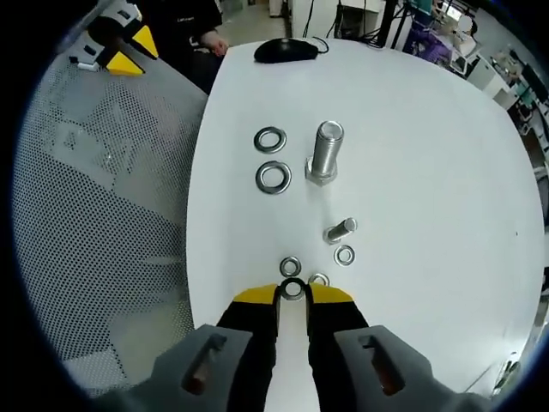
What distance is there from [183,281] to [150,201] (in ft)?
0.34

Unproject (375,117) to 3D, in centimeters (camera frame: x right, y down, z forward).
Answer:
(11.8, -11.6, 19.5)

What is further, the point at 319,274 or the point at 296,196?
the point at 296,196

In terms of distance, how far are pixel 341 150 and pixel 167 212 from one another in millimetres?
214

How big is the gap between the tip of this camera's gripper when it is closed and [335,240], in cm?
4.7

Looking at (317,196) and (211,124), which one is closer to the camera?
(317,196)

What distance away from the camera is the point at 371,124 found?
0.19 metres

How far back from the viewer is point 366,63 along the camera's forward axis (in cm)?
23.5

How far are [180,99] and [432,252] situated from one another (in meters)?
0.38

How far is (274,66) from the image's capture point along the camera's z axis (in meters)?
0.24

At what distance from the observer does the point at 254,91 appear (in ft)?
0.72

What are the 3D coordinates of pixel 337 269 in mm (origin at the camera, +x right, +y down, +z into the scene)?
(47, 57, 152)

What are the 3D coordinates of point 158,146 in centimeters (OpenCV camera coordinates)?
(-15.4, -7.2, 17.2)

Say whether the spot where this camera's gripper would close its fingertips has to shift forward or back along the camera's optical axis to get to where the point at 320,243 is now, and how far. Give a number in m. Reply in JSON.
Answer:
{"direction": "forward", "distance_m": 0.032}

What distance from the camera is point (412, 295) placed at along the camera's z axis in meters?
0.14

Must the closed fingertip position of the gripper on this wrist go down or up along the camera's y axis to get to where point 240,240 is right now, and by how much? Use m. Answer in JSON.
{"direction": "up", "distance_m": 0.023}

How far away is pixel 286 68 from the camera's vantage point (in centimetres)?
23.3

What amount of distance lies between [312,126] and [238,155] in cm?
9.1

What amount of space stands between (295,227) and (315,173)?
0.172 feet

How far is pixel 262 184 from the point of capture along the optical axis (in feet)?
0.58

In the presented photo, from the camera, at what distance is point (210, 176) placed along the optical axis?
18.5 cm

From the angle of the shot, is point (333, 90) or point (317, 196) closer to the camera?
point (317, 196)

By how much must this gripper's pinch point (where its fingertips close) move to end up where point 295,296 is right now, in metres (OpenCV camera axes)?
(-0.002, 0.026, 0.021)

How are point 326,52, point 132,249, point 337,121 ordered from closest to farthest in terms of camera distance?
point 132,249 → point 337,121 → point 326,52

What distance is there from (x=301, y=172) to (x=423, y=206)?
0.14 meters

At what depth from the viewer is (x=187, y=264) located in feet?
0.53

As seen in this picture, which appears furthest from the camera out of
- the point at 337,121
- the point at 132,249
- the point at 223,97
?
the point at 223,97
